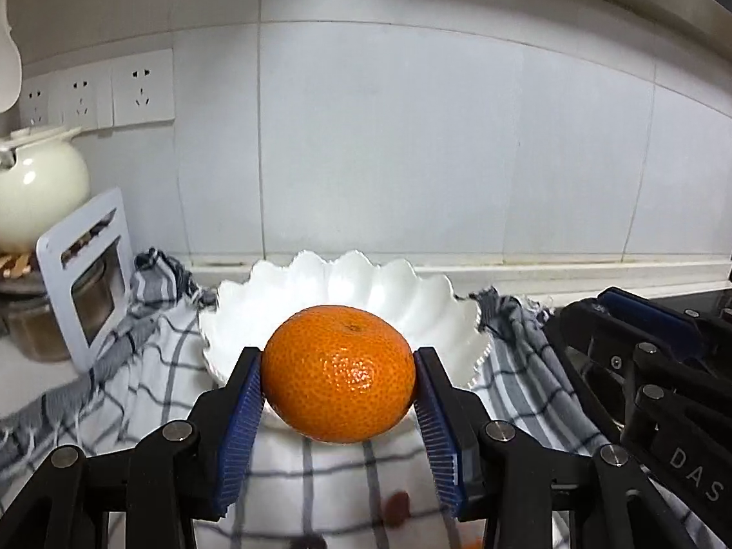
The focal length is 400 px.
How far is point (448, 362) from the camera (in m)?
0.39
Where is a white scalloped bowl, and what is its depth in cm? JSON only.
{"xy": [423, 310], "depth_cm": 45.9}
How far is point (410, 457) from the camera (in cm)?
30.3
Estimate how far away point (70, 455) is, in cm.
5.8
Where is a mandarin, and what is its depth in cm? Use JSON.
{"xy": [336, 370], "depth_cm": 9.8}
